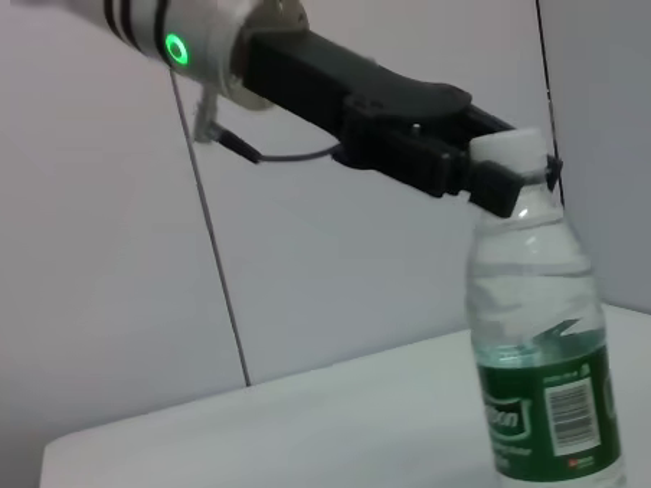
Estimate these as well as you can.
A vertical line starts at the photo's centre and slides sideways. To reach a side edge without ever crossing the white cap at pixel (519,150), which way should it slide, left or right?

left

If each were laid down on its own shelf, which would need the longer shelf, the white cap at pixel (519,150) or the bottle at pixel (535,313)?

the bottle

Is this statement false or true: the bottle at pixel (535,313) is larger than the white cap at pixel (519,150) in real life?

true

